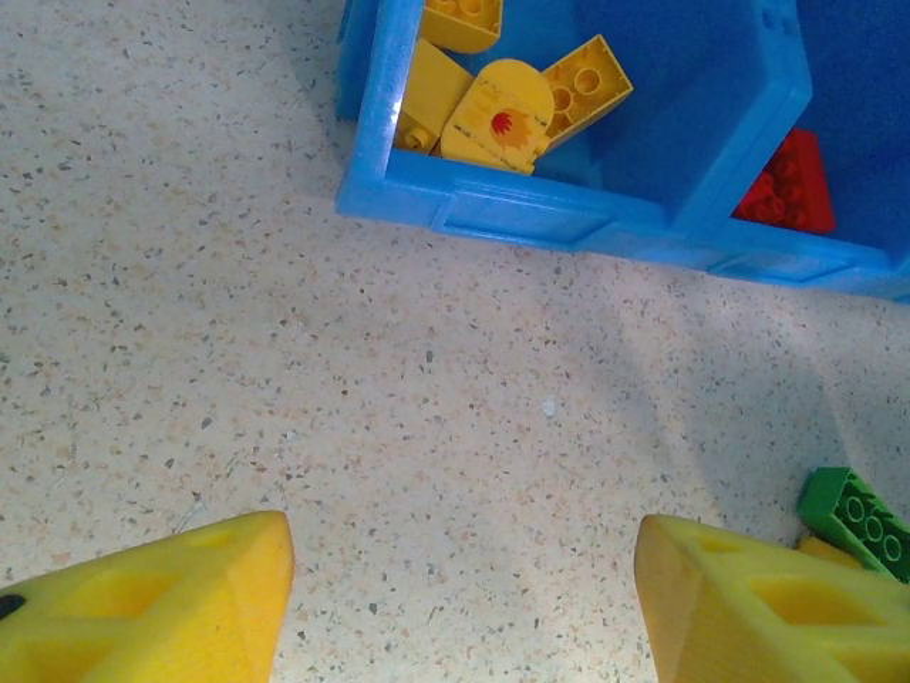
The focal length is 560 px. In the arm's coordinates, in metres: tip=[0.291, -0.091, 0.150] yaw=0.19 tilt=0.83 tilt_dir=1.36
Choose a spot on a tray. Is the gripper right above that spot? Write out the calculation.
Tray: pixel (484, 214)
Spot straight below the gripper: (325, 516)
Error right in the image ≈ 0.050 m
Error up in the image ≈ 0.121 m
Image right, in the arm's axes = (cos(yaw), sin(yaw)) = (cos(0.19), sin(0.19)) = (0.982, 0.189)
Image up, in the arm's axes = (-sin(yaw), cos(yaw)) = (-0.189, 0.982)
Move = error right · image right + error up · image up = 0.050 · (0.982, 0.189) + 0.121 · (-0.189, 0.982) = (0.026, 0.128) m
Goal = tip + move = (0.291, -0.091) + (0.026, 0.128) = (0.317, 0.037) m
Distance to move = √(0.026² + 0.128²) = 0.131 m
Lined up (within 0.02 m)? 0.131 ≥ 0.02, so no
